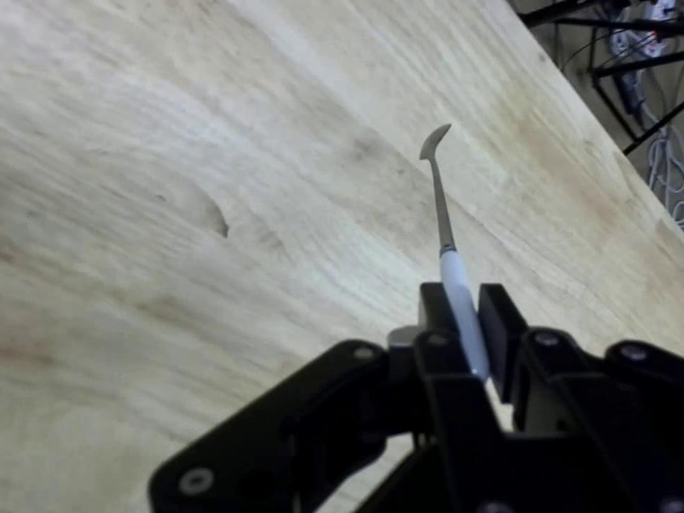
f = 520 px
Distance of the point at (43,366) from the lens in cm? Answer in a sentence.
In camera coordinates, the point at (43,366) has a depth of 24.2 cm.
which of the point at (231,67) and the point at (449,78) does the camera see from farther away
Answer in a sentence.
Between the point at (449,78) and the point at (231,67), the one that lies farther from the camera is the point at (449,78).
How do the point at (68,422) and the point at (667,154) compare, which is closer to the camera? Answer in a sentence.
In the comparison between the point at (68,422) and the point at (667,154), the closer to the camera is the point at (68,422).
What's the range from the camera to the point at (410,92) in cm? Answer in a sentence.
The depth at the point at (410,92) is 32.8 cm.
